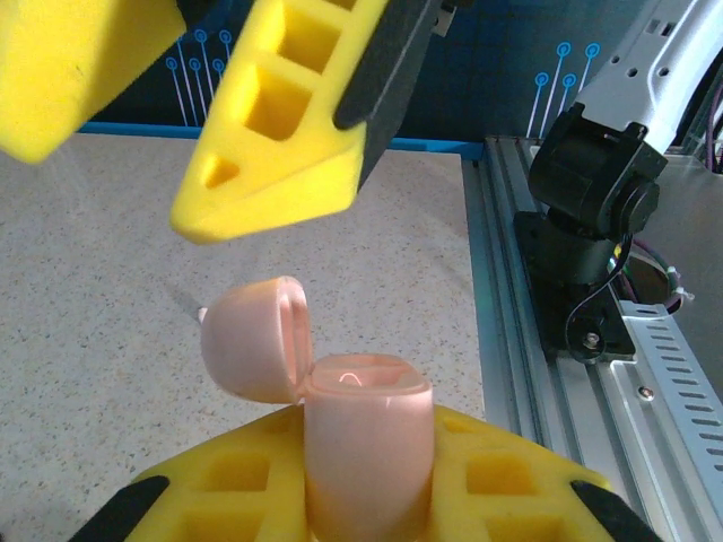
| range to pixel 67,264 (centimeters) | 43.5 |
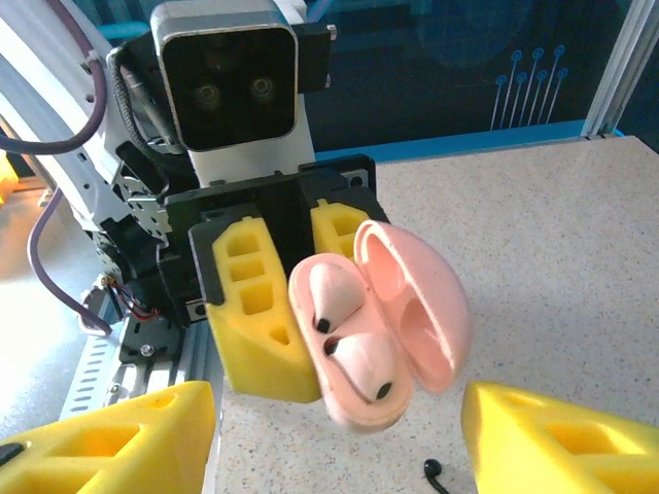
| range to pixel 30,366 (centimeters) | 46.6 |
